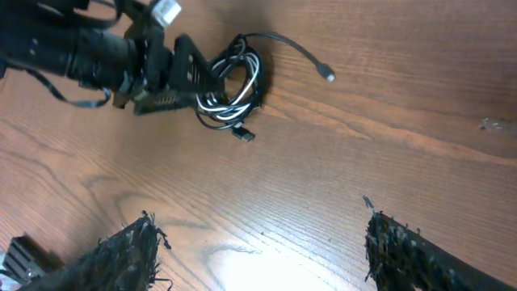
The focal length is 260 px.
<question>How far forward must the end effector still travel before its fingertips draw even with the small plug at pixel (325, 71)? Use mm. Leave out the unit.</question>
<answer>290</answer>
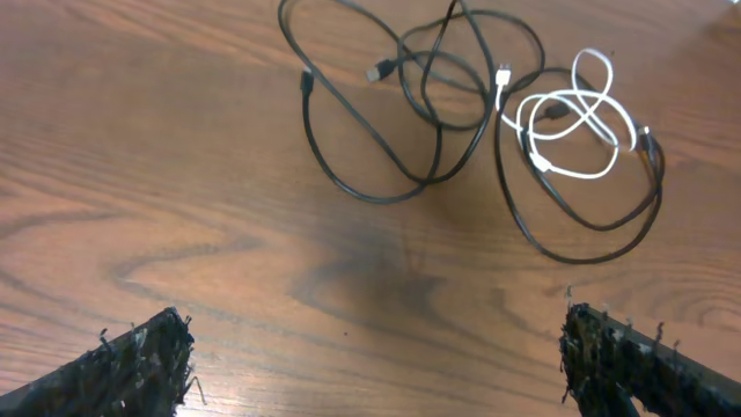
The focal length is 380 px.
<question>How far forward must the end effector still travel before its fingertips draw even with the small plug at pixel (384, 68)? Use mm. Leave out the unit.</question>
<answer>352</answer>
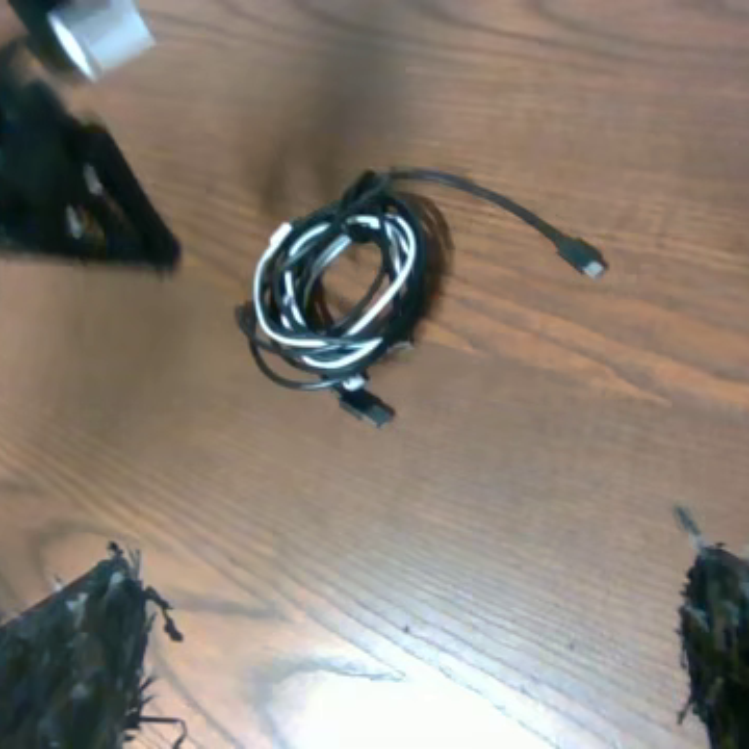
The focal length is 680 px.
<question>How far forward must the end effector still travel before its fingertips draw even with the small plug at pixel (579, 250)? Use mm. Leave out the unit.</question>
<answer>306</answer>
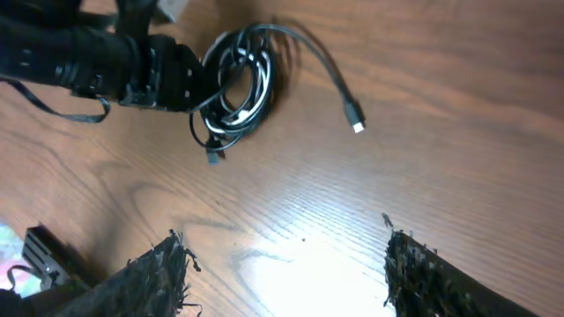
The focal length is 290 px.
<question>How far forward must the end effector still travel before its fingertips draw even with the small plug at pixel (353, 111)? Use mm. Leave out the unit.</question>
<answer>198</answer>
